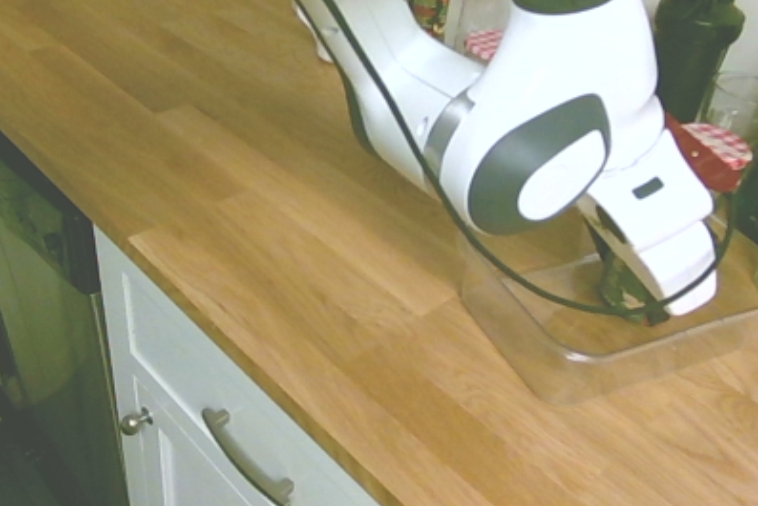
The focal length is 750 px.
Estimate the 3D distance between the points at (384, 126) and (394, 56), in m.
0.05
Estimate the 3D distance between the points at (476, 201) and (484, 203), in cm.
0.5
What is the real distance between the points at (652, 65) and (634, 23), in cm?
3.9
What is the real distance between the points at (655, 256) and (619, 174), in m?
0.06
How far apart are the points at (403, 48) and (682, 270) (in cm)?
24.9
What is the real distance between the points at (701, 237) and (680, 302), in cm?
5.3
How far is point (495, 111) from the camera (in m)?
0.45
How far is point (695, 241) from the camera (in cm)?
51.9
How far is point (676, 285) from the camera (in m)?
0.53
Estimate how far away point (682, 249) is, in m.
0.52
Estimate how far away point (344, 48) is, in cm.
49.1
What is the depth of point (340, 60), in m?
0.50
